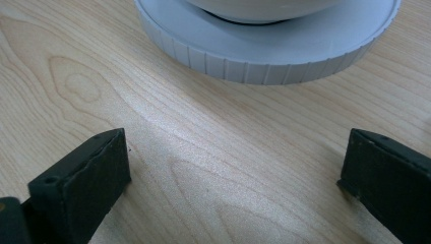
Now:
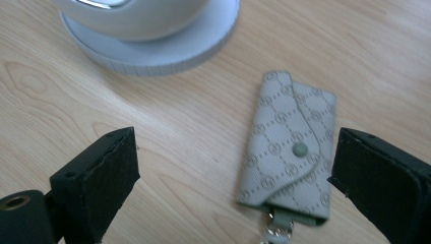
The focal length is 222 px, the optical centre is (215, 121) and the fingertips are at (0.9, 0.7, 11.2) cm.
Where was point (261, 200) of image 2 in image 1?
out of view
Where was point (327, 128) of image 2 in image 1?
out of view
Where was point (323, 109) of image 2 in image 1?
out of view
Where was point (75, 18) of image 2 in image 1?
out of view
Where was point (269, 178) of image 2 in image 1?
out of view
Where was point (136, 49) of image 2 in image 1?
[236, 36]
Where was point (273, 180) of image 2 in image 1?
out of view
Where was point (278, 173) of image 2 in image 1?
out of view
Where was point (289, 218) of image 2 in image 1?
out of view
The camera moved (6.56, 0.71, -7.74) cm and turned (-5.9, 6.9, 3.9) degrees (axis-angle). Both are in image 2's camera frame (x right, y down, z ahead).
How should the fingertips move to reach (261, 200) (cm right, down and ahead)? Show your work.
Same point in image 1: out of view, so can't triangulate
Depth ≈ 13.8 cm
Right of the camera = (x - centre x) · depth / focal length = (261 - 215) · 13.8 / 222 = 2.9 cm
Down from the camera = (y - centre y) · depth / focal length = (200 - 121) · 13.8 / 222 = 4.9 cm
Offset = (right, down, depth) - fingertips = (2.9, 4.9, 13.8) - (0.9, 0.7, 11.2) = (2.0, 4.2, 2.6) cm
Would closing now pinch that exact spot? no
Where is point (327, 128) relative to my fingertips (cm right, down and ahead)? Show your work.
Same point in image 1: out of view, so can't triangulate
Depth ≈ 16.8 cm
Right of the camera = (x - centre x) · depth / focal length = (327 - 215) · 16.8 / 222 = 8.5 cm
Down from the camera = (y - centre y) · depth / focal length = (128 - 121) · 16.8 / 222 = 0.5 cm
Offset = (right, down, depth) - fingertips = (8.5, 0.5, 16.8) - (0.9, 0.7, 11.2) = (7.6, -0.2, 5.6) cm
Would closing now pinch that exact spot? no
